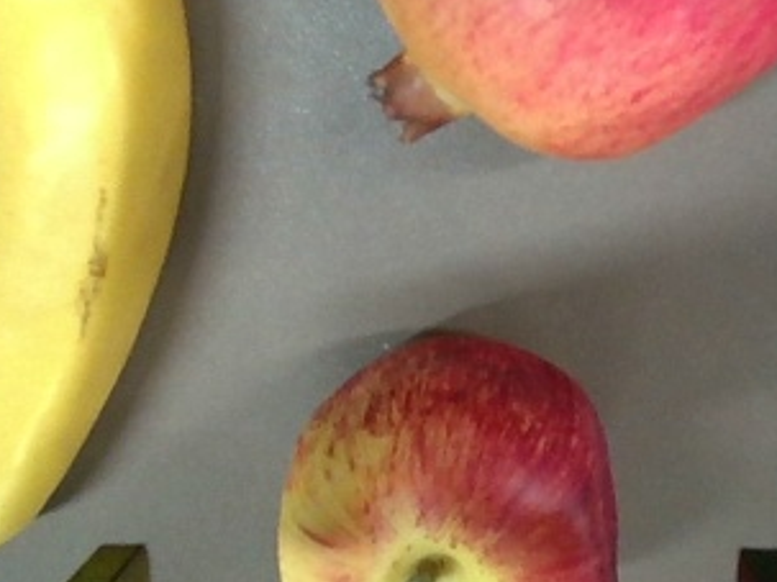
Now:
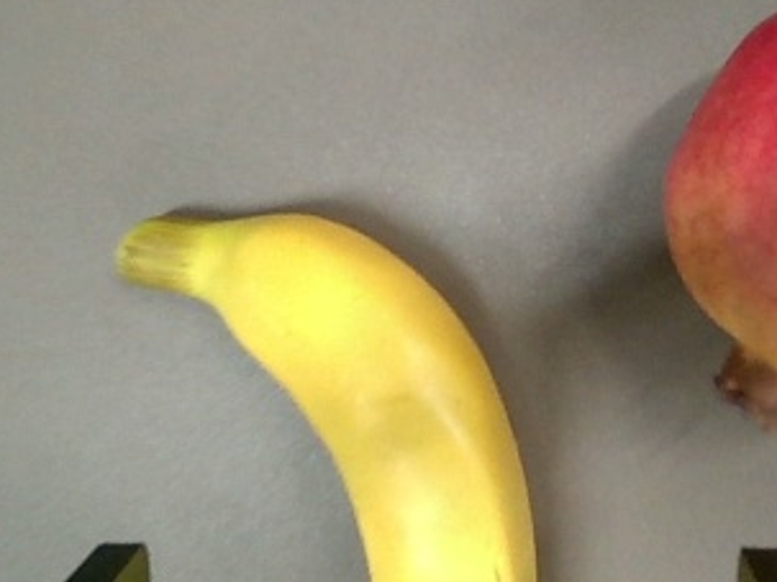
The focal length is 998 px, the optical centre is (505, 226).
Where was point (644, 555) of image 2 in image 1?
[287, 247]
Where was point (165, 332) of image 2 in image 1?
out of view
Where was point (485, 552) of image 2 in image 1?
[99, 170]
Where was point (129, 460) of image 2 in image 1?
out of view
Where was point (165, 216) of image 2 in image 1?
out of view
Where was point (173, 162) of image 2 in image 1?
out of view
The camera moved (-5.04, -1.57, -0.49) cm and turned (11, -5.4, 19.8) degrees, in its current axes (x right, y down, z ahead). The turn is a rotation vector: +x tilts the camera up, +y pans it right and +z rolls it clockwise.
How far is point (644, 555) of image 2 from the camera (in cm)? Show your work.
In image 1: (287, 247)
Lens distortion: small
With the camera's turn undone = (287, 247) rotated by (-11, 5.4, -19.8) degrees = (431, 495)
Disparity in x = 431 - 644 = -213 px
Pixels from centre = 431 - 505 = -74 px
Depth = (focal length * move right - pixels from centre * move ahead) / disparity = (998 * (-5.04) - (-74) * (-0.49)) / (-213) = (-5029.92 - 36.26) / (-213) = -5066.18 / (-213) = 23.8 cm
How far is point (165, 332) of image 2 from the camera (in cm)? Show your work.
In image 1: out of view, so can't triangulate
Estimated depth: about 24.9 cm
